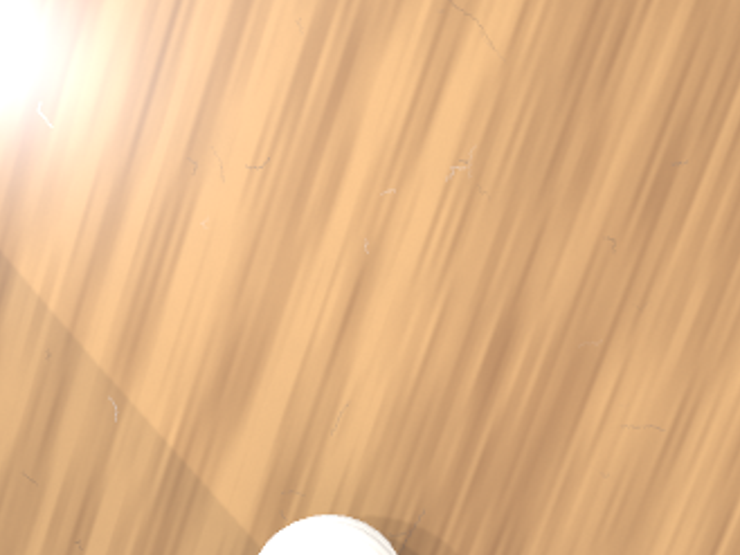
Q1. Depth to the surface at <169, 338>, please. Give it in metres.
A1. 0.269 m

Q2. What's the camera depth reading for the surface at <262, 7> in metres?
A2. 0.259 m

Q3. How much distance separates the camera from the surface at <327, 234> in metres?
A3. 0.262 m

